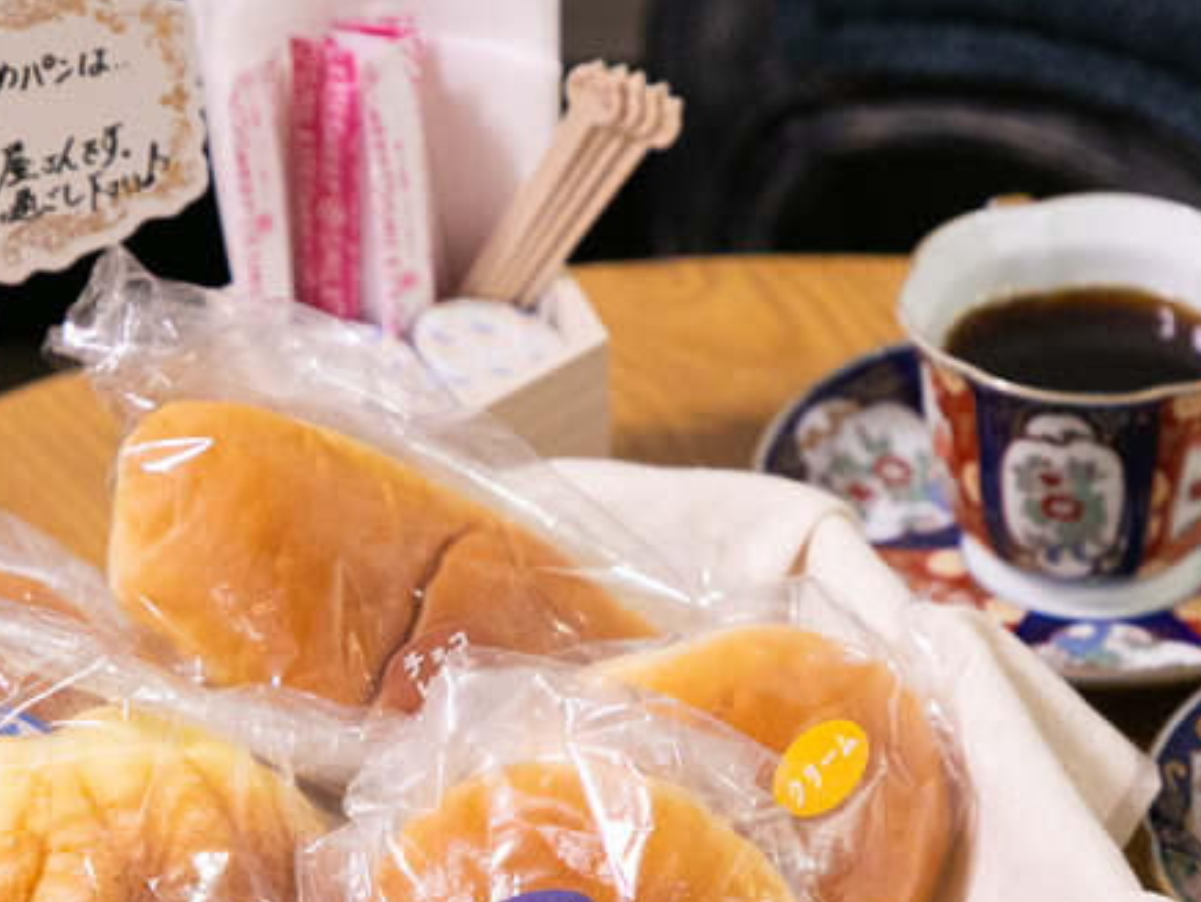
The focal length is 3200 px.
**Longest side of the oval bread roll at (325,559) — how long?**
109mm

**Tell me the distance from the viewpoint to the oval bread roll at (325,559).**
634mm

